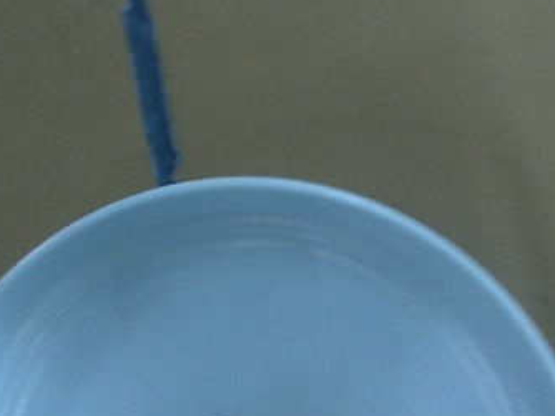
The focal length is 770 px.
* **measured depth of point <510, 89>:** 23.1 centimetres
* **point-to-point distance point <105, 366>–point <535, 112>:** 15.4 centimetres
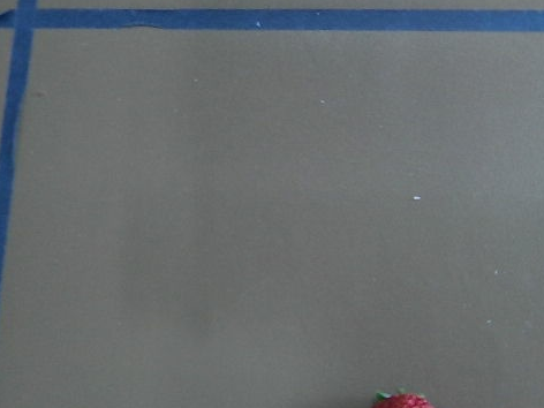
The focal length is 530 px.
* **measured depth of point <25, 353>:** 24.4 centimetres
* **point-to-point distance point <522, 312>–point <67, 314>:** 19.7 centimetres
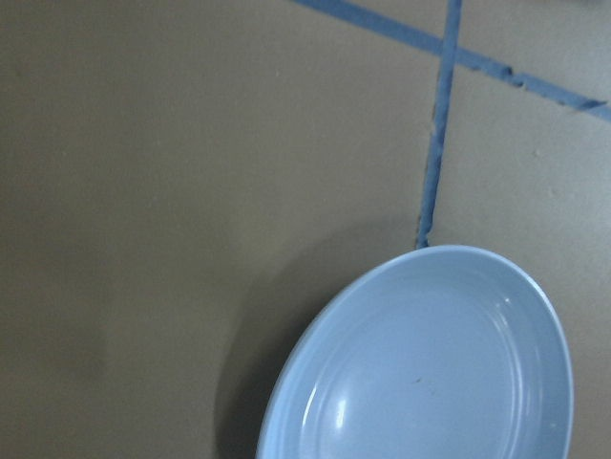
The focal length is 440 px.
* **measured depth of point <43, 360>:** 17.3 centimetres
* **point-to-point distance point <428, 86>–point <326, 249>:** 10.8 centimetres
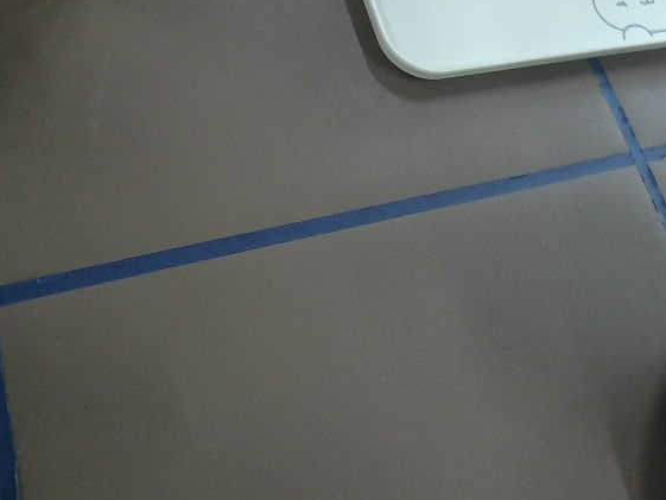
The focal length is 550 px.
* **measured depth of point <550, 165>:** 35.6 centimetres
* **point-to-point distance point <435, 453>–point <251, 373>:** 10.3 centimetres
